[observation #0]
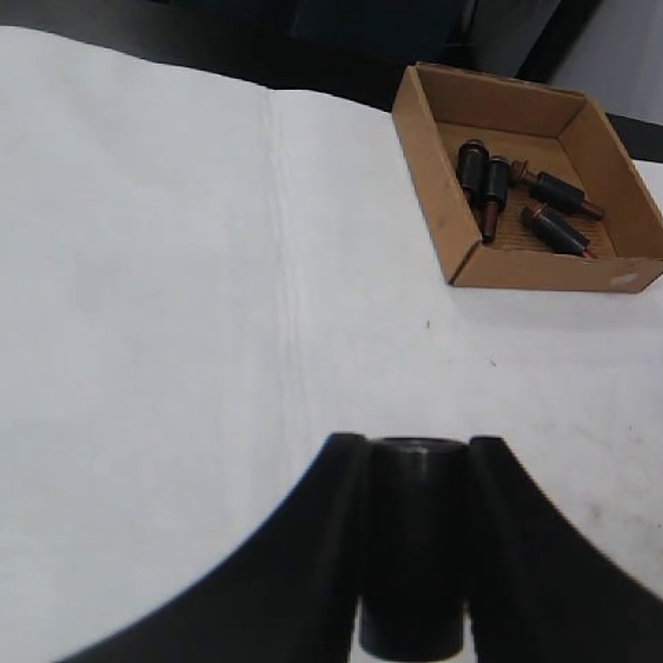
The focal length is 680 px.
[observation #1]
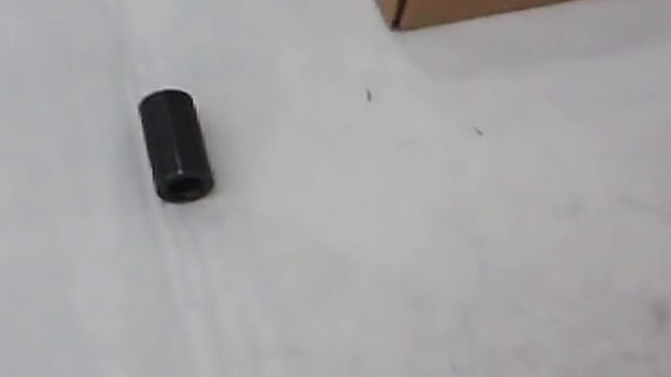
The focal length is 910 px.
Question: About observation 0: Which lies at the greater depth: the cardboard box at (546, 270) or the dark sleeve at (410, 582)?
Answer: the cardboard box

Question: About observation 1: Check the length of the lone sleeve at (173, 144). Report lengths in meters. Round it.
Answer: 0.04 meters

